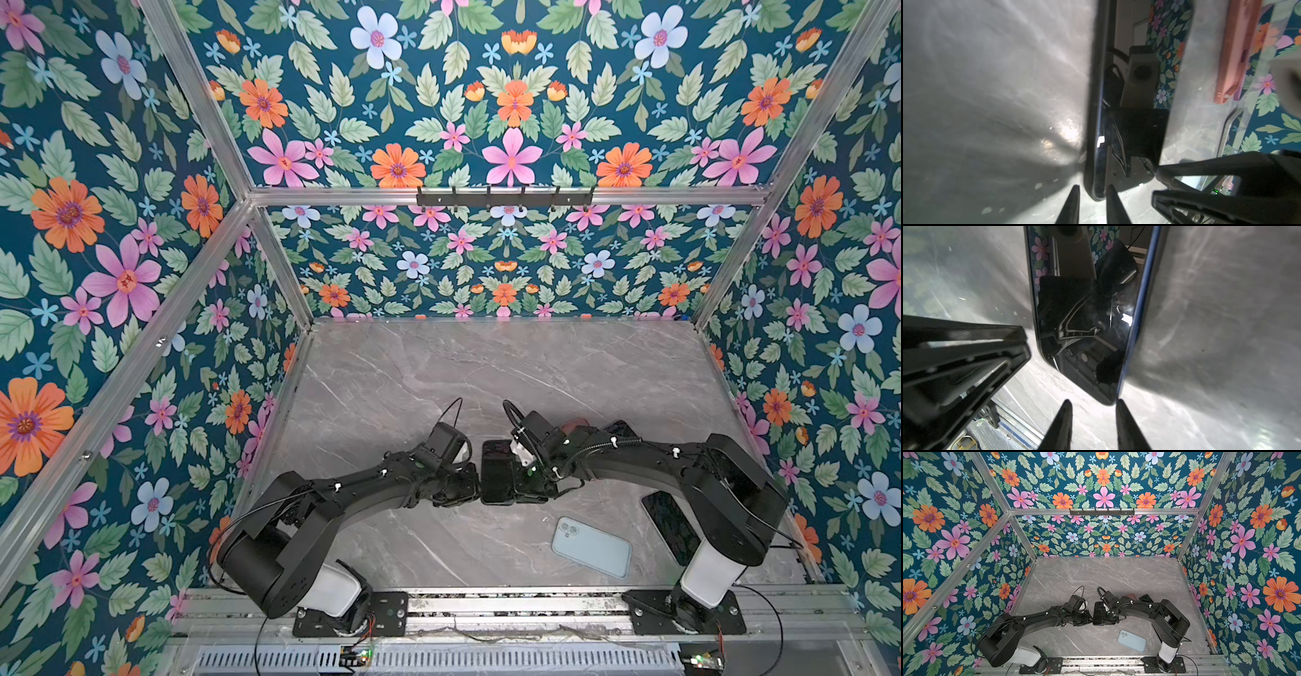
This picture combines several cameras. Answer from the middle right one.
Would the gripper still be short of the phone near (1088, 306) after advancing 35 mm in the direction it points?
no
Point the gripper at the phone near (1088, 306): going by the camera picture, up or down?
up
